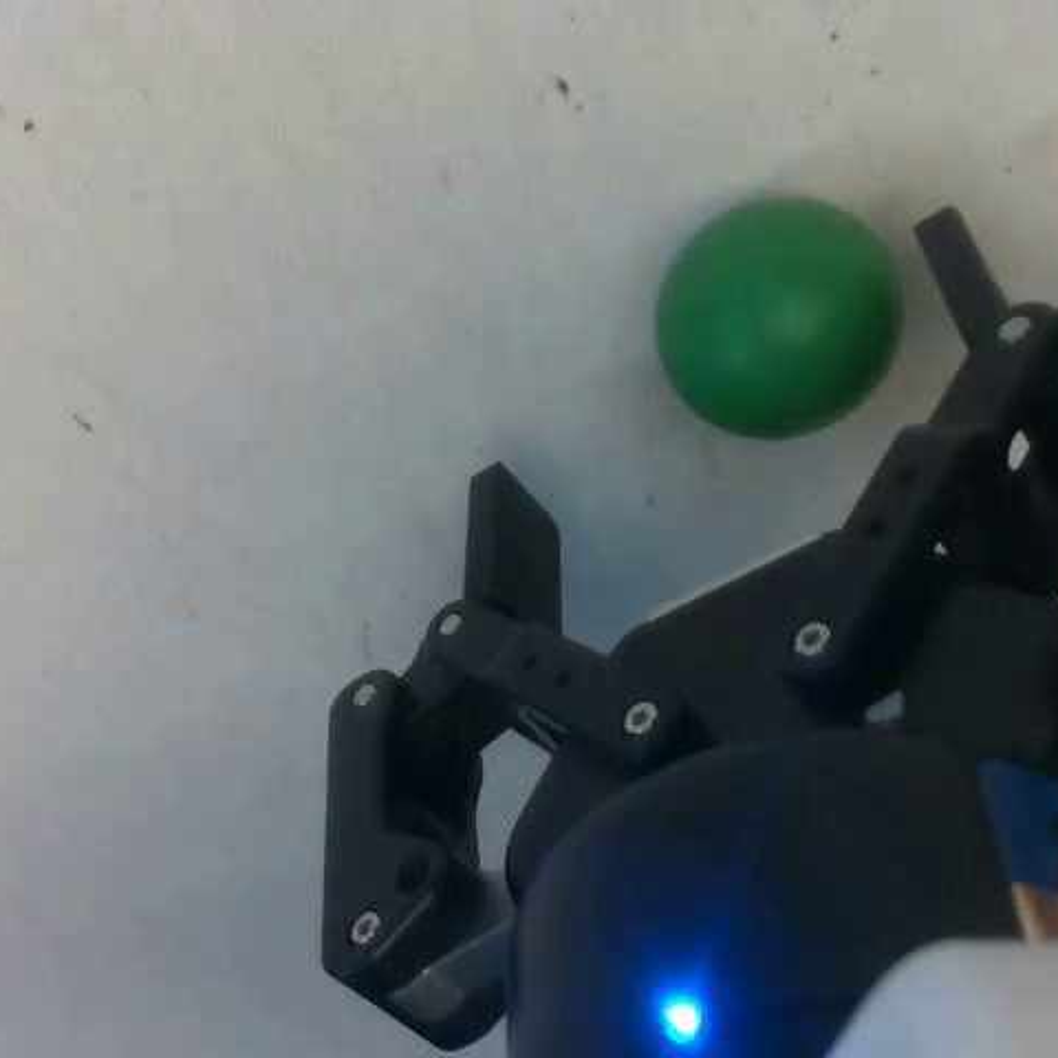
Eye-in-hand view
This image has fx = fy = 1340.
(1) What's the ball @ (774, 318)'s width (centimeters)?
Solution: Roughly 4.2 centimeters
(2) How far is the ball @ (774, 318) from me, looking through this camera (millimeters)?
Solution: Roughly 221 millimeters
